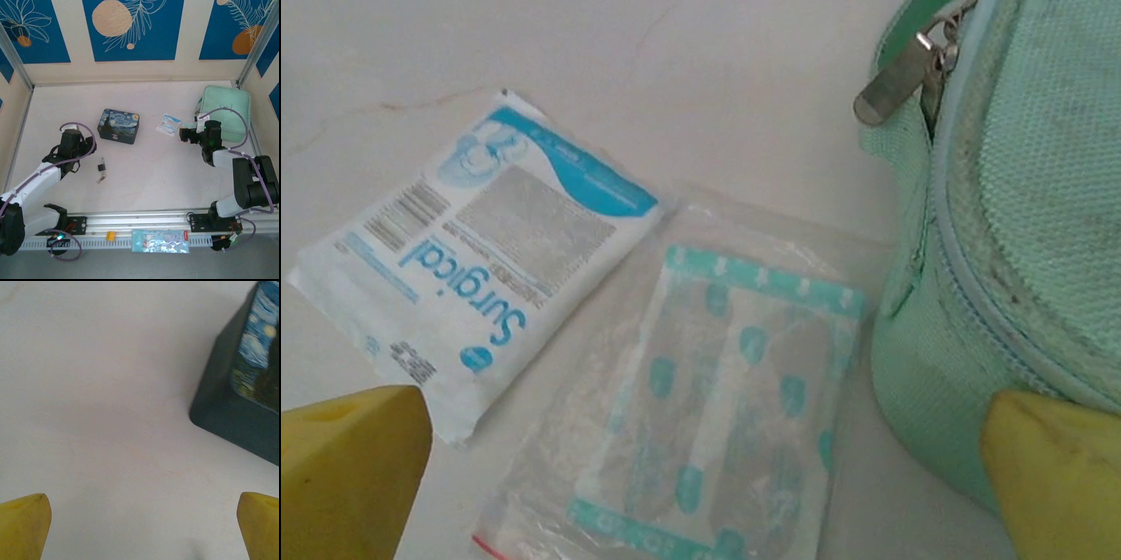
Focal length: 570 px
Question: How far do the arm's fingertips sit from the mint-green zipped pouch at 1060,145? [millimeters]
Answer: 81

